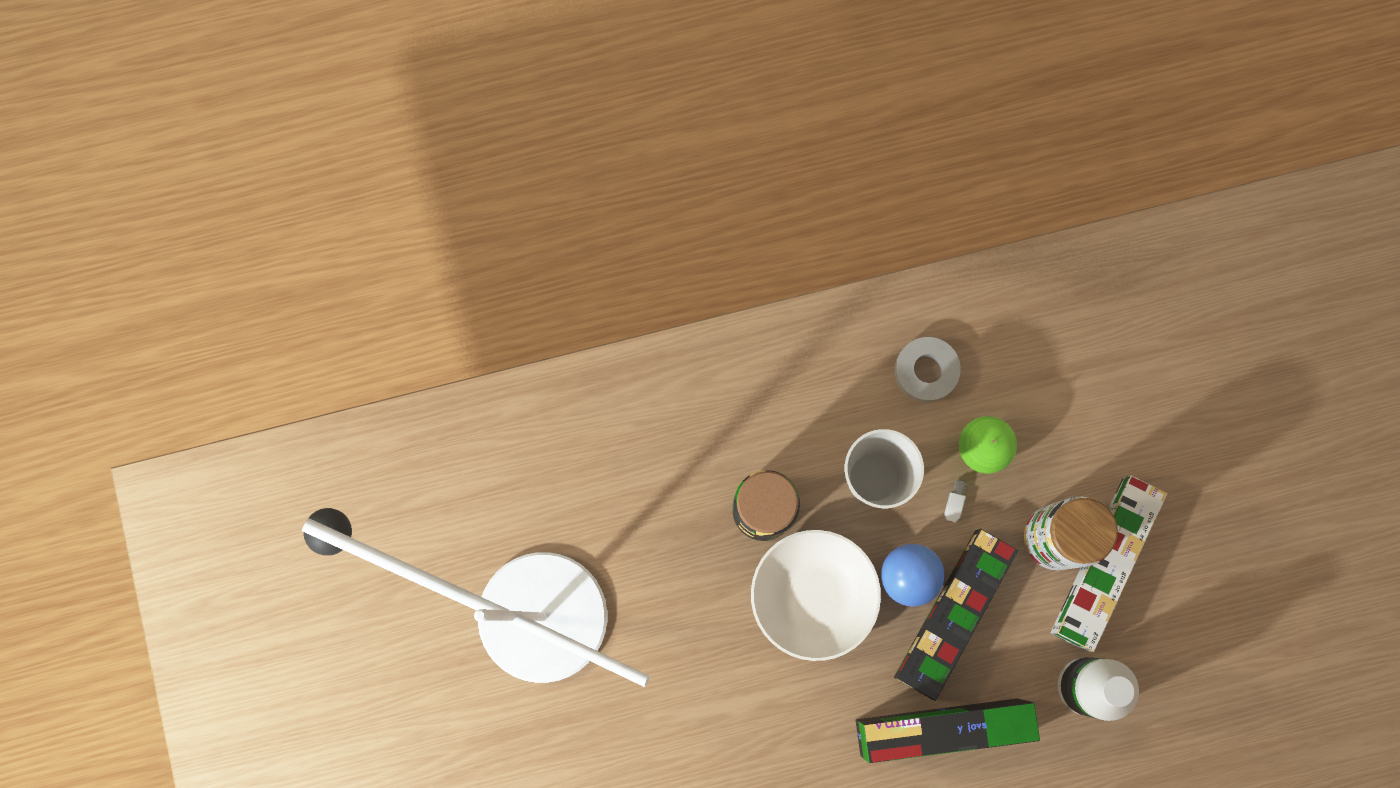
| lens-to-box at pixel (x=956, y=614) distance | 1.7 m |
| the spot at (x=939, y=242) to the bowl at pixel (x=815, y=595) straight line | 0.9 m |
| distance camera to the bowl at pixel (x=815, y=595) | 1.7 m |
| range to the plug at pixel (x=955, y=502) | 1.7 m |
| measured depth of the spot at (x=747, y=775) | 1.7 m |
